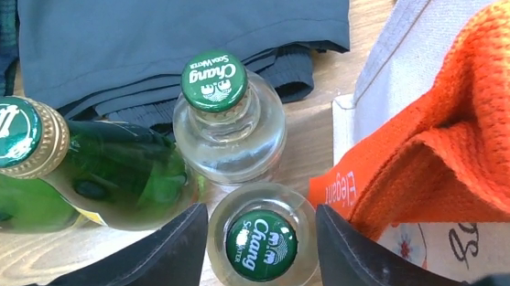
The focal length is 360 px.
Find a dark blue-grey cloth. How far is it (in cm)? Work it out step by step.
Location: (183, 9)
Edges: (19, 37), (349, 37)
Size in pixels = 349 - 19 = 330 px
Actual size: about 27.2 cm
Depth = focal length * actual size / size in pixels = 360 * 27.2 / 330 = 29.7 cm
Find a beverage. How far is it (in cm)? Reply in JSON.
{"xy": [260, 241], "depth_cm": 13.0}
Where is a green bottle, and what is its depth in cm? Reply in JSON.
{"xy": [92, 174], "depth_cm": 15.9}
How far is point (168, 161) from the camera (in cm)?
22.1
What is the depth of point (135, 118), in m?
0.277
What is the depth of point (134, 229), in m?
0.231
